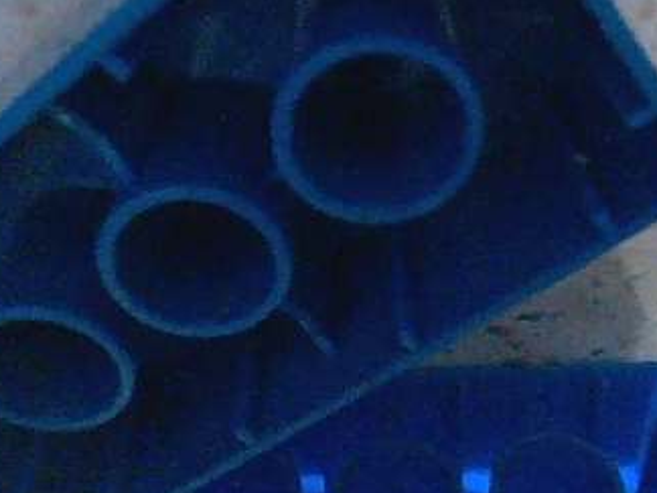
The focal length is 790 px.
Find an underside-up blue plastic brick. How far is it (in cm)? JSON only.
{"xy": [380, 110], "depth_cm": 6.4}
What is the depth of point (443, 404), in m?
0.09
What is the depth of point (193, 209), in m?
0.07
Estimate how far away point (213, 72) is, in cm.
6.6
